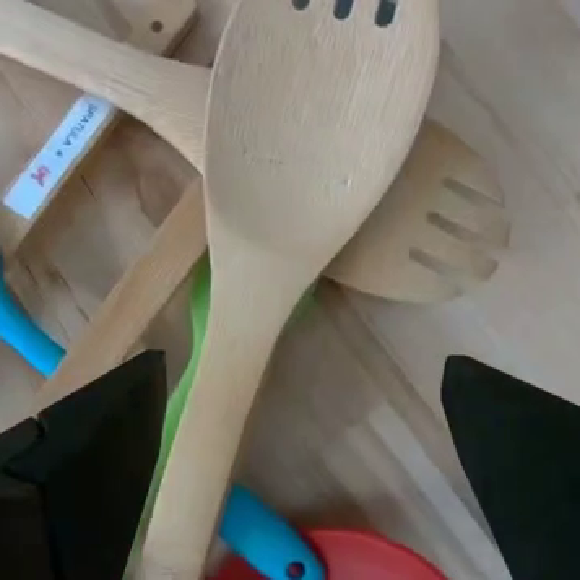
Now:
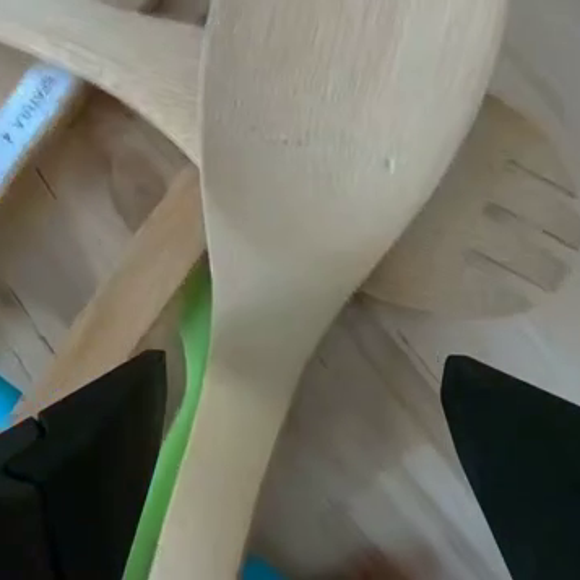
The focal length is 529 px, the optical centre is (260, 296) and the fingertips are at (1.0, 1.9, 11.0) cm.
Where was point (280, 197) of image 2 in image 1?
[264, 205]
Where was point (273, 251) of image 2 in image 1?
[258, 246]
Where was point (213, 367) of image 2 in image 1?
[210, 339]
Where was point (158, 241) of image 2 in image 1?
[174, 235]
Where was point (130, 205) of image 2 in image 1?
[153, 207]
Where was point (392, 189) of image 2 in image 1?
[348, 201]
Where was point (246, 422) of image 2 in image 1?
[234, 381]
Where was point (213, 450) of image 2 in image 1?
[209, 401]
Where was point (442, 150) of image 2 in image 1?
[387, 171]
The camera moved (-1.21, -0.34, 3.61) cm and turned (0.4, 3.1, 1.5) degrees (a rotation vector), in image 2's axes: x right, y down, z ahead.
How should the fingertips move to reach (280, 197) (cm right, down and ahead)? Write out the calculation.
Same point in image 1: (264, 205)
Lens distortion: small
Corrected for the turn = (264, 205) rotated by (-0.4, -3.1, -1.5) degrees = (233, 209)
Disparity in x = 233 - 280 = -47 px
Pixels from centre = 233 - 260 = -27 px
Depth = (focal length * move right - pixels from centre * move ahead) / disparity = (529 * (-1.21) - (-27) * 3.61) / (-47) = (-640.09 - (-97.47)) / (-47) = -542.62 / (-47) = 11.5 cm
Right of the camera = (x - centre x) * depth / focal length = (280 - 260) * 11.5 / 529 = 0.4 cm
Down from the camera = (y - centre y) * depth / focal length = (197 - 296) * 11.5 / 529 = -2.2 cm
Offset = (right, down, depth) - fingertips = (0.4, -2.2, 11.5) - (1.0, 1.9, 11.0) = (-0.6, -4.1, 0.5) cm
Is that point where the fingertips would close? no
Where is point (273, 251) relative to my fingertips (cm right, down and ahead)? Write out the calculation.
Same point in image 1: (258, 246)
Lens distortion: small
Corrected for the turn = (258, 246) rotated by (-0.4, -3.1, -1.5) degrees = (228, 250)
Disparity in x = 228 - 273 = -45 px
Pixels from centre = 228 - 260 = -32 px
Depth = (focal length * move right - pixels from centre * move ahead) / disparity = (529 * (-1.21) - (-32) * 3.61) / (-45) = (-640.09 - (-115.52)) / (-45) = -524.57 / (-45) = 11.7 cm
Right of the camera = (x - centre x) * depth / focal length = (273 - 260) * 11.7 / 529 = 0.3 cm
Down from the camera = (y - centre y) * depth / focal length = (251 - 296) * 11.7 / 529 = -1.0 cm
Offset = (right, down, depth) - fingertips = (0.3, -1.0, 11.7) - (1.0, 1.9, 11.0) = (-0.7, -2.9, 0.7) cm
Is that point where the fingertips would close? no
